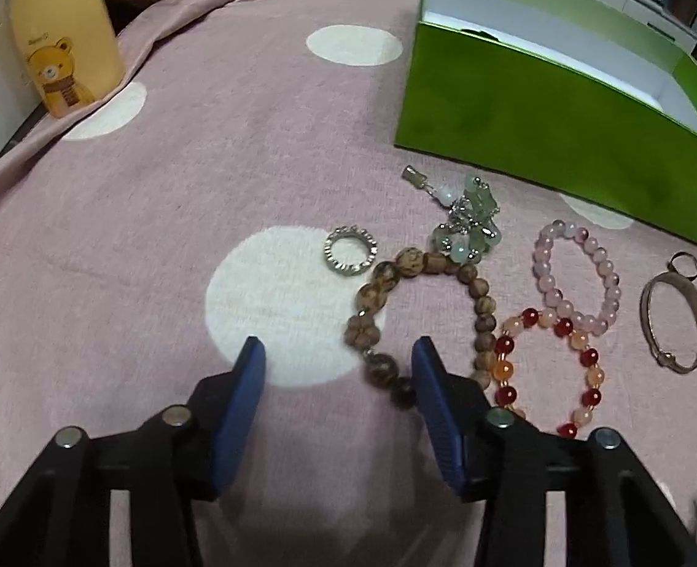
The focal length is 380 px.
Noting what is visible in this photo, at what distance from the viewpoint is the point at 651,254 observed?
0.566ft

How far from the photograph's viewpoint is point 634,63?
24.3cm

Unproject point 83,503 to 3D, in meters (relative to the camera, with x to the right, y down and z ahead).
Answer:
(-0.053, 0.047, 0.053)

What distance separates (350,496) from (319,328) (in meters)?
0.064

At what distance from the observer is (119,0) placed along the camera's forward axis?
0.229 m

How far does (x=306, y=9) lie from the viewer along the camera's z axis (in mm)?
266

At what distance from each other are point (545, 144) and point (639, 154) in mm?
55

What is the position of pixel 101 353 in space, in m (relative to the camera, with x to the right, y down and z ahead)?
(-0.100, 0.031, 0.129)

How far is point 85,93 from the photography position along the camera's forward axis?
18.5 cm

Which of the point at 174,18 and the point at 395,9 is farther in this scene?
the point at 395,9

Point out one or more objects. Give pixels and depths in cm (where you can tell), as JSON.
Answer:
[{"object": "small silver ring", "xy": [349, 250]}, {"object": "pink bead bracelet", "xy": [579, 270]}, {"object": "pink spotted cloth", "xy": [151, 227], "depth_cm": 15.7}, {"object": "yellow bear carton", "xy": [60, 37], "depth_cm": 14.3}, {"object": "metal bangle", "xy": [673, 317]}, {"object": "brown wooden bead bracelet", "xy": [419, 320]}]

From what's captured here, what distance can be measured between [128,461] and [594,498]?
0.329ft

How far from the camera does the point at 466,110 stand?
0.516ft

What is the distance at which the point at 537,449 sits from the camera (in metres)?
0.068

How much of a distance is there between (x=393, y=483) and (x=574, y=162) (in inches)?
6.76

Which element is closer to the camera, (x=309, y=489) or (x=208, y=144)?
(x=309, y=489)

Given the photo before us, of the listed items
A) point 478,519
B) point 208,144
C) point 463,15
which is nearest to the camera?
point 478,519

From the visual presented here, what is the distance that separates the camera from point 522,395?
0.444 ft
